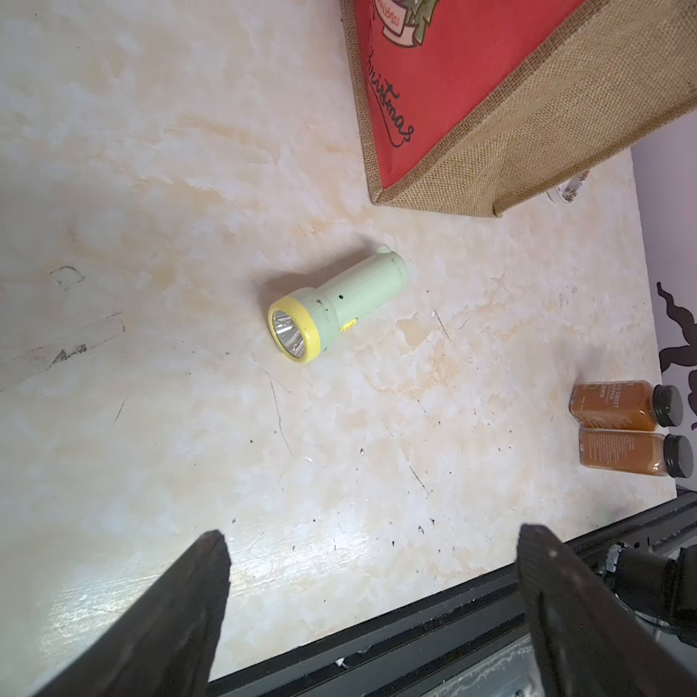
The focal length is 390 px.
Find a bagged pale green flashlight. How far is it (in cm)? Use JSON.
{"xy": [313, 313], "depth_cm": 25.6}
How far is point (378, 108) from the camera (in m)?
0.346
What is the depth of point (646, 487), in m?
0.586
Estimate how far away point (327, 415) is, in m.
0.302
